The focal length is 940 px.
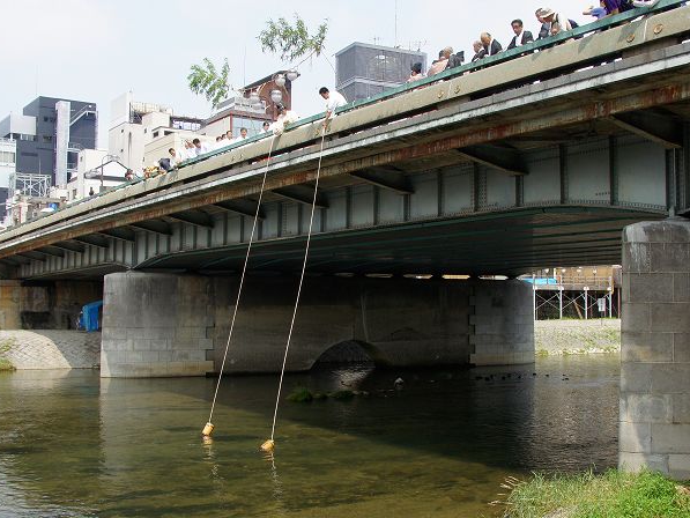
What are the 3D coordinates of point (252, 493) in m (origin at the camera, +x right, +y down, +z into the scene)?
(-1.79, 4.54, 18.17)

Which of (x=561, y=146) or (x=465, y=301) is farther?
(x=465, y=301)

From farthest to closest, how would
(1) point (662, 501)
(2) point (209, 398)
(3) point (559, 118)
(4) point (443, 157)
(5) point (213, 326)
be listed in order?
(5) point (213, 326)
(2) point (209, 398)
(4) point (443, 157)
(3) point (559, 118)
(1) point (662, 501)

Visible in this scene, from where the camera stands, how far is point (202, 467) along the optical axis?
68.5ft

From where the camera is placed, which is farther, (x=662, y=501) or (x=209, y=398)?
(x=209, y=398)

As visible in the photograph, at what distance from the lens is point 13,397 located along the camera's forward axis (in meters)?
35.3

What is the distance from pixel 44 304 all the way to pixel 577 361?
37789mm

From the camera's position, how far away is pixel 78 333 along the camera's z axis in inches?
2130

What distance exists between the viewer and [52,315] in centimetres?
6765

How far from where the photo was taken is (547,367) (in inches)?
2007

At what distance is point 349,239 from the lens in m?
31.0

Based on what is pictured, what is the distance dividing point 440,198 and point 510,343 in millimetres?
30160

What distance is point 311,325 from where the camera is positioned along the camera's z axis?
46.3 m

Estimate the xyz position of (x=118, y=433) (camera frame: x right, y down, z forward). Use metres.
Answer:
(-6.35, 4.87, 26.30)

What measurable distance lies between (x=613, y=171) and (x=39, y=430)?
1737 centimetres

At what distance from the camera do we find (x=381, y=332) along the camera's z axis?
159 ft

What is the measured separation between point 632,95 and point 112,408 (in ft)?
72.8

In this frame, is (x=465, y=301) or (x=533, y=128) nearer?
(x=533, y=128)

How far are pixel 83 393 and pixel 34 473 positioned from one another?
1708cm

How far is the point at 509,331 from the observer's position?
5257 centimetres

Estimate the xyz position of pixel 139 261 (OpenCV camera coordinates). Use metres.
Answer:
(-9.46, 0.13, 43.19)

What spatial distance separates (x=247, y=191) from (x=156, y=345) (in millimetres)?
16738

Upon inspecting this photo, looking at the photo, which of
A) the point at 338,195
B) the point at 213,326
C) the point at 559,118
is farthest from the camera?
the point at 213,326
